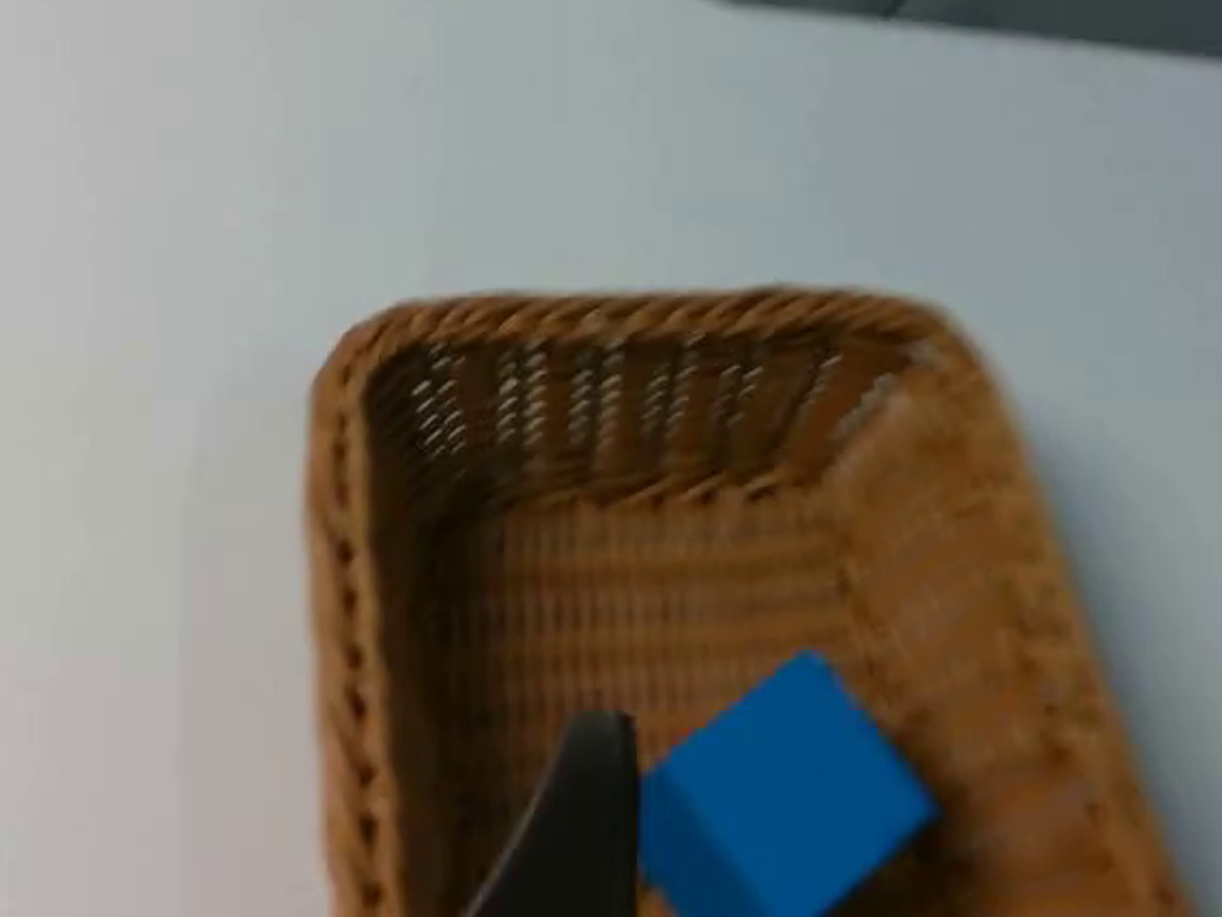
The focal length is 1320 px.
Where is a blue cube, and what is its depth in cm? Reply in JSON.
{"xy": [794, 791], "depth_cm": 31.8}
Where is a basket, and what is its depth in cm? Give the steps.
Position in the image: (633, 315)
Endpoints: (313, 602), (1074, 602)
Size in pixels = 1074 − 313 = 761 px
Real size ≈ 20.2 cm
Depth = focal length × real size / size in pixels = 1320 × 20.2 / 761 = 35.0 cm
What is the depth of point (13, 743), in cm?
34.8
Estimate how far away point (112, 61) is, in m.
0.464
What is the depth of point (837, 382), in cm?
40.4
